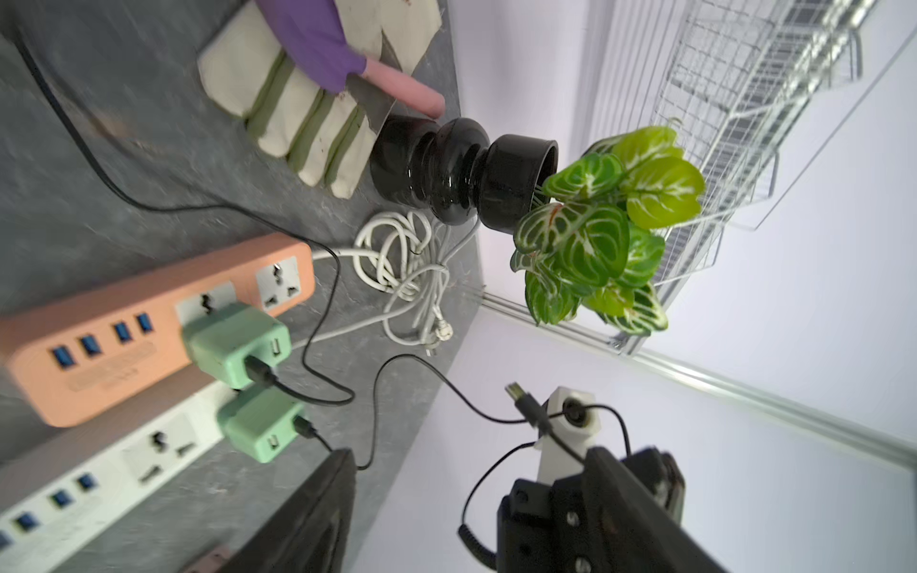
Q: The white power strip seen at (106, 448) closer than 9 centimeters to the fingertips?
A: No
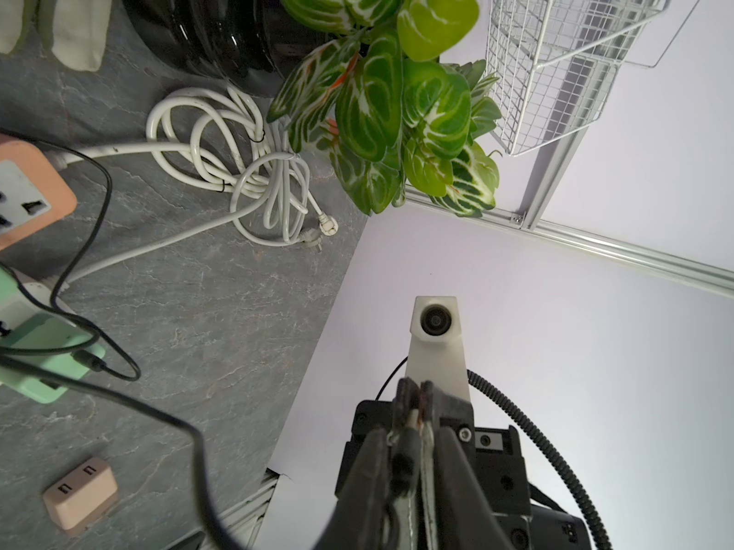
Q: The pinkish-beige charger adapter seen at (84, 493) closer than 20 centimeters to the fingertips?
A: No
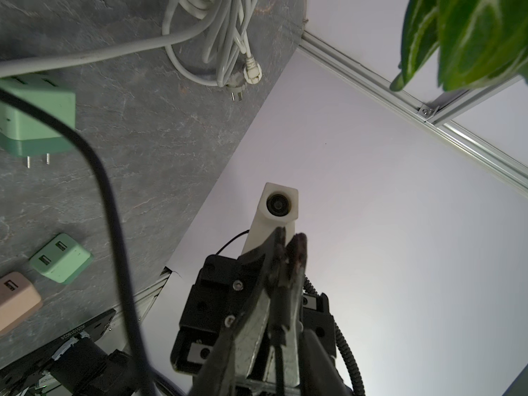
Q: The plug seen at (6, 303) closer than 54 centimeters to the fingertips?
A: Yes
